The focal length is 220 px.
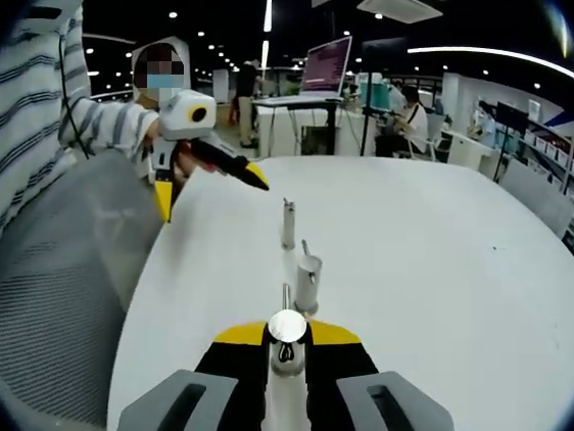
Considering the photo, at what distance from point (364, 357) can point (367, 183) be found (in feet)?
1.498

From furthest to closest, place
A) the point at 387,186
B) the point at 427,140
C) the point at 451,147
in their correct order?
the point at 451,147 > the point at 427,140 > the point at 387,186

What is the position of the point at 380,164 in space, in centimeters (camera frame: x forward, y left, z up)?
(60.2, -28.2, 15.5)

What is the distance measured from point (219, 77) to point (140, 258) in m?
5.827

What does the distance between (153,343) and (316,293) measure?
168mm

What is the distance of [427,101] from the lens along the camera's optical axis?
4.310 m

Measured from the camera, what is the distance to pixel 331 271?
0.247m

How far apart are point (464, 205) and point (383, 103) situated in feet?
5.125

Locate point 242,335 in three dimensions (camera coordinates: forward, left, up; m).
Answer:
(0.087, 0.020, -0.055)

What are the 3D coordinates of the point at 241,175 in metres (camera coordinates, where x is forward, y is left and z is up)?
(0.312, 0.067, 0.060)

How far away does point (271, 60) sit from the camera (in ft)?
14.597

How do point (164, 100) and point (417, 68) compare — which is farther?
point (417, 68)

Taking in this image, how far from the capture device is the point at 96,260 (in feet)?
0.639

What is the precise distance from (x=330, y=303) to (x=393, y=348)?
82 mm

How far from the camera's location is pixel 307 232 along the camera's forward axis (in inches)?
12.31

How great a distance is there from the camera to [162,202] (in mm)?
200

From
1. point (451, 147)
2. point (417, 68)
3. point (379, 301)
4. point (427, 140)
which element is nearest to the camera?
point (379, 301)

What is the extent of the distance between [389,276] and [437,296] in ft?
0.231

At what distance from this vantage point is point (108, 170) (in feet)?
0.811

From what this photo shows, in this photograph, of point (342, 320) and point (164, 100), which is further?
point (164, 100)

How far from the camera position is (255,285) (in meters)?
0.228

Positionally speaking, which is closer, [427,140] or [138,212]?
[138,212]

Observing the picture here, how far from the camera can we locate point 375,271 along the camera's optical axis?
0.804ft
